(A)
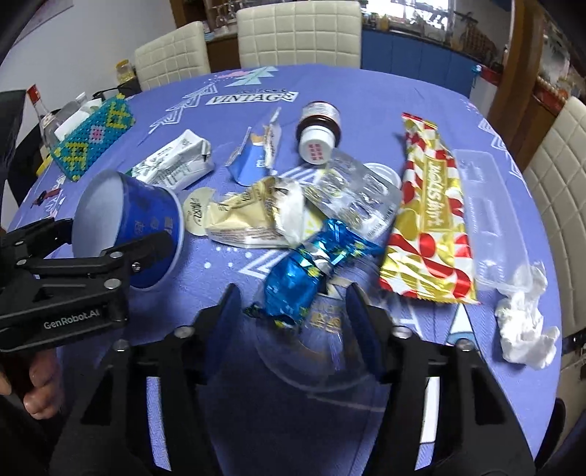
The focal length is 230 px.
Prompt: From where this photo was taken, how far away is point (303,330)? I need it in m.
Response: 0.130 m.

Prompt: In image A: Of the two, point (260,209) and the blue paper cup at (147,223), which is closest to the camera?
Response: The blue paper cup at (147,223).

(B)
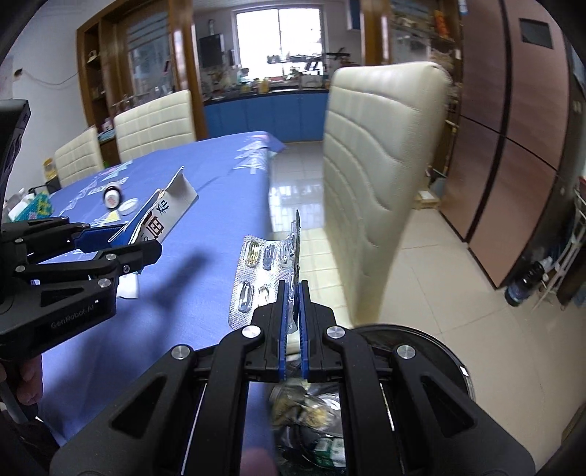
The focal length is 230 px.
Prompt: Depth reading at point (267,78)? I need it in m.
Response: 2.827 m.

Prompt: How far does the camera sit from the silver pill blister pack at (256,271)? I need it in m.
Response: 0.161 m.

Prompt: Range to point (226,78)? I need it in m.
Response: 2.759 m.

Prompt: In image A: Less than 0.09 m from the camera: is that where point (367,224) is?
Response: Nope.

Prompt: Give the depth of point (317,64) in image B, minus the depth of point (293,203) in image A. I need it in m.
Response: 2.562 m.

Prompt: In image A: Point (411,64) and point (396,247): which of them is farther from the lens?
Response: Point (411,64).

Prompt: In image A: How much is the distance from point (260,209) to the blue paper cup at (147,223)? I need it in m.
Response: 0.077 m.

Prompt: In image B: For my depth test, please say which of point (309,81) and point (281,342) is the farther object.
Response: Point (309,81).

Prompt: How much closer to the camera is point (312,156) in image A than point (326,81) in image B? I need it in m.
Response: 2.656 m.

